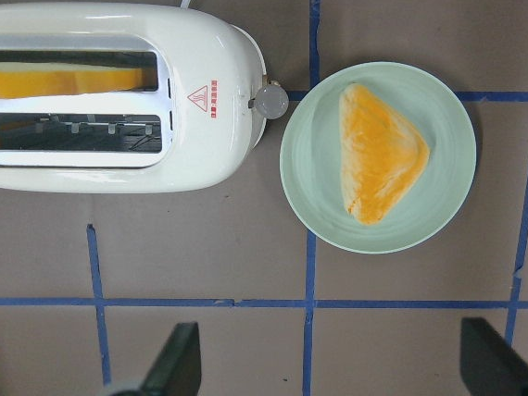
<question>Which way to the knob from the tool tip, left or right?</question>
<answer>Left.</answer>
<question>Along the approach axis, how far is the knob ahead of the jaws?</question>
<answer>0.157 m.</answer>
